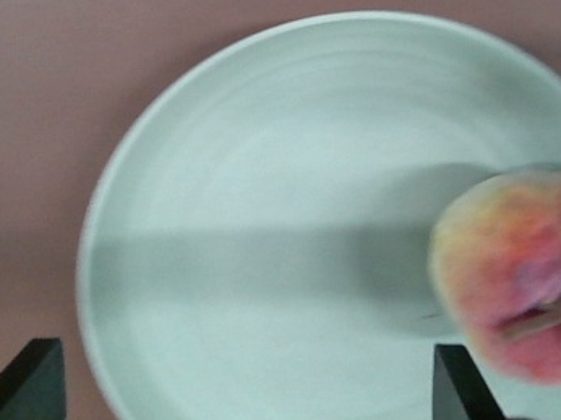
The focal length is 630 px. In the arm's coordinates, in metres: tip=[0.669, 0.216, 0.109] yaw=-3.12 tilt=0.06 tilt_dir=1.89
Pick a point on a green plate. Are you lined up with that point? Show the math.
Green plate: pixel (260, 222)
Where the gripper would land: (263, 223)
Gap right in the image ≈ -0.002 m
Gap up in the image ≈ 0.000 m
Image right, in the arm's axes = (cos(yaw), sin(yaw)) = (cos(-3.12), sin(-3.12)) = (-1.000, -0.022)
Image up, in the arm's axes = (-sin(yaw), cos(yaw)) = (0.022, -1.000)
Move = gap right · image right + gap up · image up = -0.002 · (-1.000, -0.022) + 0.000 · (0.022, -1.000) = (0.002, 0.000) m
New position = tip + move = (0.669, 0.216) + (0.002, 0.000) = (0.671, 0.216) m
Length of the move = √(0.002² + 0.000²) = 0.002 m
Lined up (within 0.02 m)? 0.002 < 0.02, so yes
